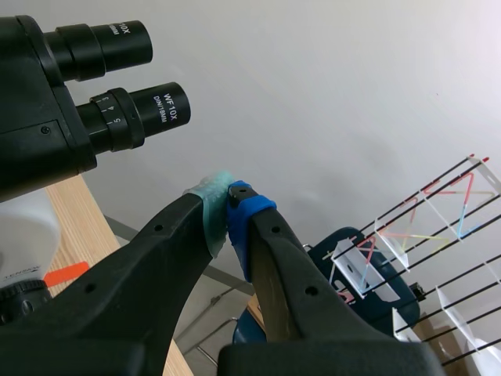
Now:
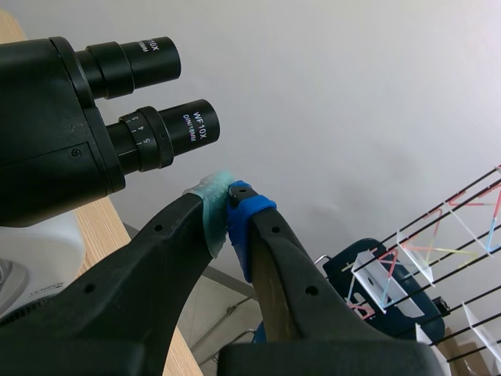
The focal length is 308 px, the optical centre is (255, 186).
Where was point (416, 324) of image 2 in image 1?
[393, 308]
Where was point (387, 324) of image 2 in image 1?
[365, 309]
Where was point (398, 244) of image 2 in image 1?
[376, 231]
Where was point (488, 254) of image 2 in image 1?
[459, 239]
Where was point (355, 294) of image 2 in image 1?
[336, 282]
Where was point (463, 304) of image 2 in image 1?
[437, 288]
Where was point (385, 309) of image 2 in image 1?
[363, 294]
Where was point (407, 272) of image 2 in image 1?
[384, 259]
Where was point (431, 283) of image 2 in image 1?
[406, 268]
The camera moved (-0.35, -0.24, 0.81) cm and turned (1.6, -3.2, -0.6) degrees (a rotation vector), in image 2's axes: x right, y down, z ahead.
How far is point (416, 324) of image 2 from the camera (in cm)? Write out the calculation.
Match in image 1: (393, 308)
Lens distortion: small
Without the rotation = (393, 308) rotated by (-1.6, 3.2, 0.6) degrees = (415, 323)
Parallax in x = 415 - 416 = -1 px, too small to triangulate
Estimated depth ≈ 101.0 cm
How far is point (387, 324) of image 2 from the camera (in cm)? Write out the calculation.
Match in image 1: (365, 309)
Lens distortion: small
Without the rotation = (365, 309) rotated by (-1.6, 3.2, 0.6) degrees = (385, 323)
Parallax in x = 385 - 387 = -2 px, too small to triangulate
Estimated depth ≈ 102.5 cm
